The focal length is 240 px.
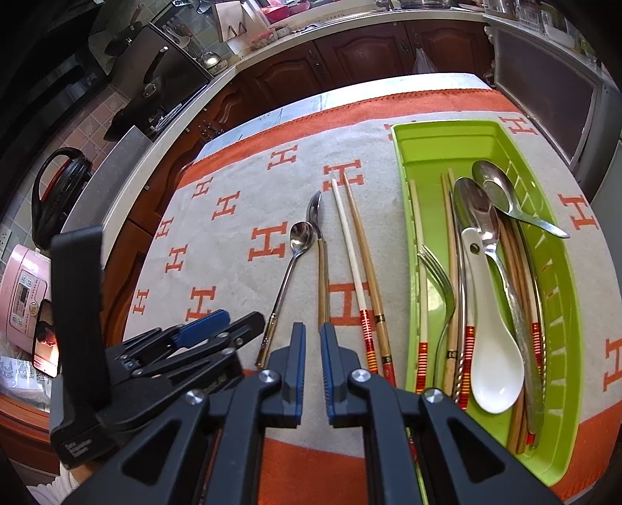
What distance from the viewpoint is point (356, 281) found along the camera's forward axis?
187 mm

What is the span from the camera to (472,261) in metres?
0.13

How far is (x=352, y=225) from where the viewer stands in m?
0.22

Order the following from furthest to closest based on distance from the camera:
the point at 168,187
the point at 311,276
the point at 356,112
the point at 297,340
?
the point at 168,187
the point at 356,112
the point at 311,276
the point at 297,340

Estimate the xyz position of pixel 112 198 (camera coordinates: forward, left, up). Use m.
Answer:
(0.399, 0.473, 0.166)

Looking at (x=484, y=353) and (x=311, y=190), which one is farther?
(x=311, y=190)

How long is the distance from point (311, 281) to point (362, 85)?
1.348 feet

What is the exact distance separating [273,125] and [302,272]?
34.4 cm

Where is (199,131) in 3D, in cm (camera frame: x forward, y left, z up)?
(59.4, 35.3, 42.8)

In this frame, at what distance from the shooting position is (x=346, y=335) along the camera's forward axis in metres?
0.18

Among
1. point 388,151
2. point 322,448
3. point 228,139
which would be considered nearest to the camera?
point 322,448

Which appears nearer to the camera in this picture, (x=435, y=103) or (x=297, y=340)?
(x=297, y=340)

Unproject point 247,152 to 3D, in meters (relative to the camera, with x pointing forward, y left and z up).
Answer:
(0.377, 0.115, 0.206)

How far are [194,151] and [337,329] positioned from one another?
0.68 metres

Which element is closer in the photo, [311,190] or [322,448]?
[322,448]

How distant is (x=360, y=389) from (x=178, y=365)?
0.322 ft

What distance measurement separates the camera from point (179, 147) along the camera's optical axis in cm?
53.3

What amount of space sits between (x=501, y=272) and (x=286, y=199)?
0.23 metres

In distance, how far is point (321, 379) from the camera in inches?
6.56

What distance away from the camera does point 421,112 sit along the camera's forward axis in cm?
25.5

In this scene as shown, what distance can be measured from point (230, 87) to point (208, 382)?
1.02m

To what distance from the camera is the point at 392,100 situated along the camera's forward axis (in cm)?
29.0

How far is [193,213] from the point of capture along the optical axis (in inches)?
14.12
